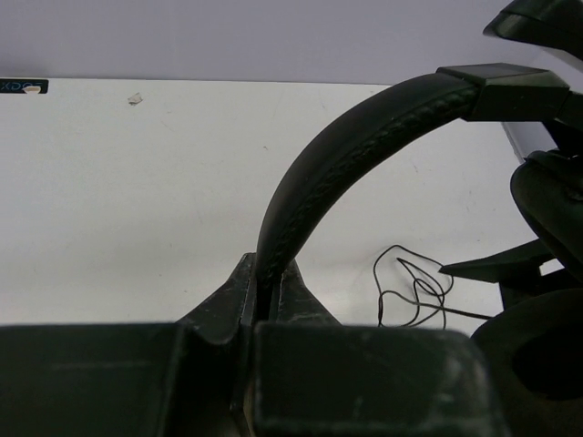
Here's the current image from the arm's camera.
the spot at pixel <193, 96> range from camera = 712 millimetres
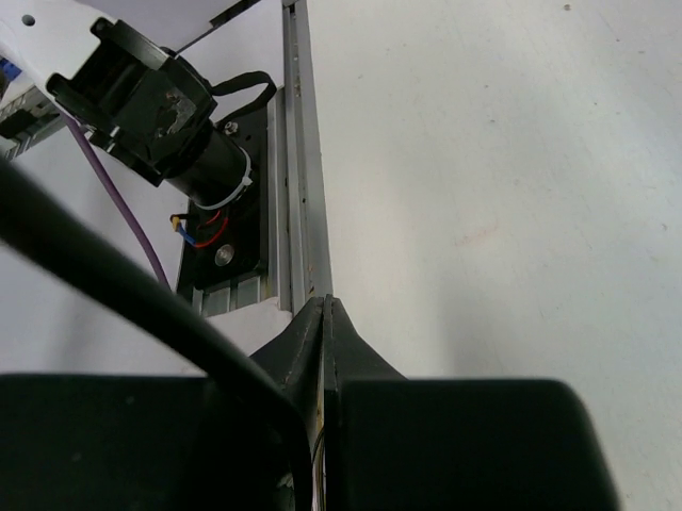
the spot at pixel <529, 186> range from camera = 253 millimetres
